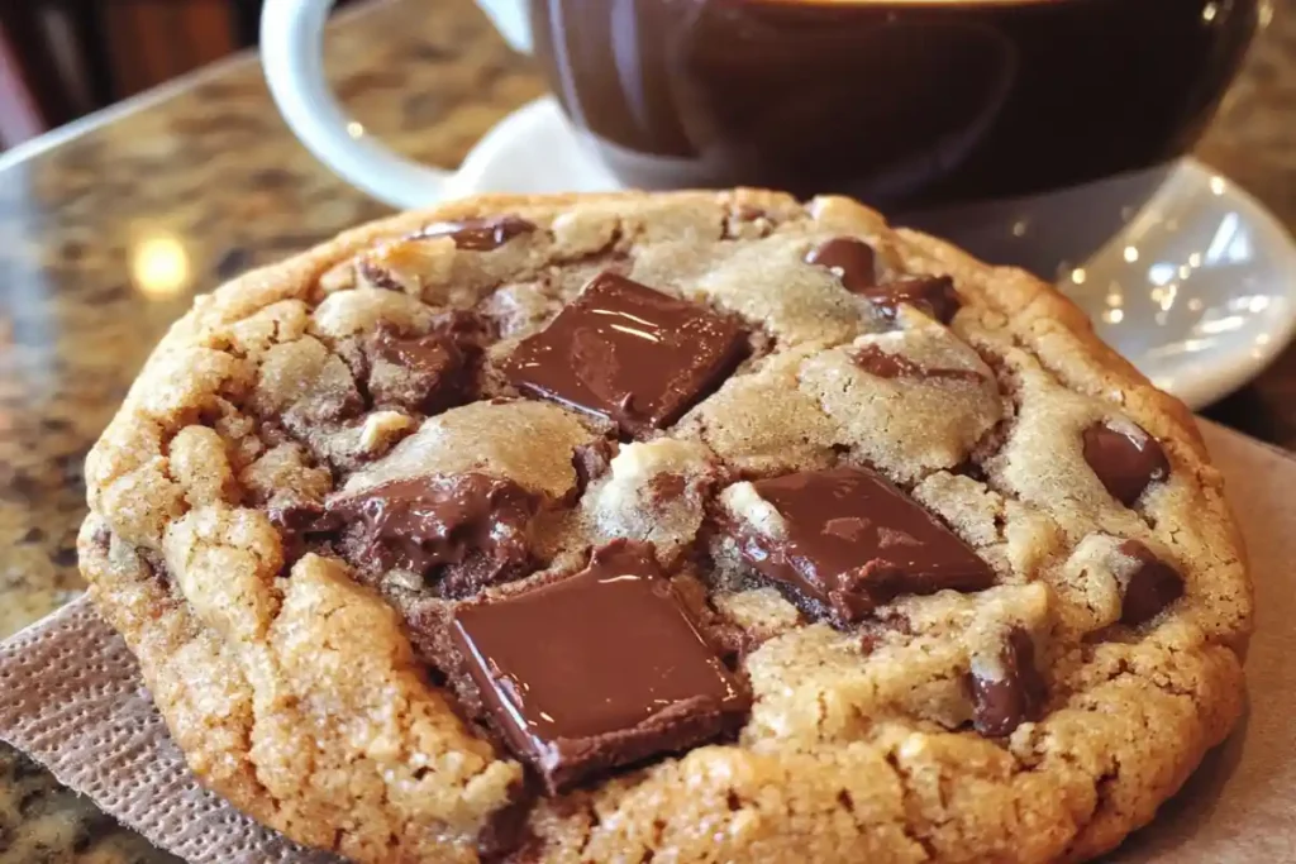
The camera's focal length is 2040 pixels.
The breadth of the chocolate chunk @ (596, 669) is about 2.1 cm.
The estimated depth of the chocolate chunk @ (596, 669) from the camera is 17.8 cm.
